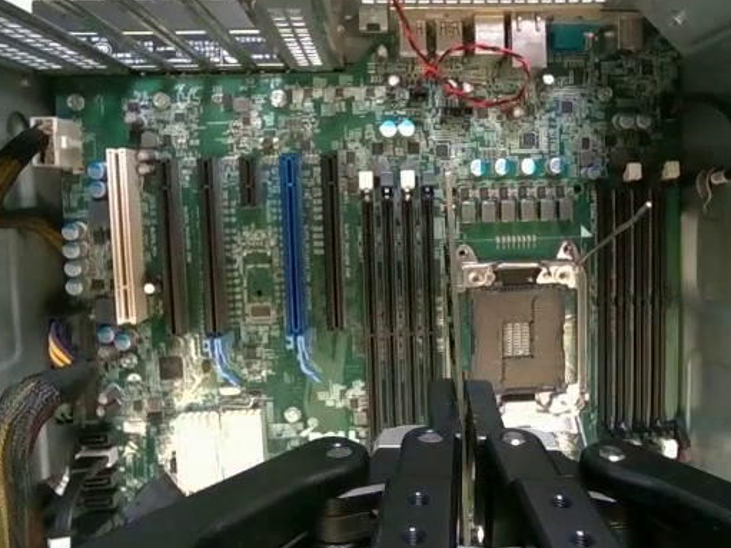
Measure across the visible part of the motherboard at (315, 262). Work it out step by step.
Actual span ~ 31.9 cm
Endpoints: (68, 288), (677, 226)
Span in pixels = sqrt((677 - 68)**2 + (288 - 226)**2) = 612 px
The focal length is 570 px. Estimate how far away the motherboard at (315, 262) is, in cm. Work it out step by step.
Depth = focal length * actual span / span in pixels = 570 * 31.9 / 612 = 29.7 cm
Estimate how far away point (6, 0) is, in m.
0.181
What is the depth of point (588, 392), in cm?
30.8
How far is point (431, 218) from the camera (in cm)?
29.0
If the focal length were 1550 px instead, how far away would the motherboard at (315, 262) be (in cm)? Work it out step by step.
Depth = focal length * actual span / span in pixels = 1550 * 31.9 / 612 = 80.8 cm
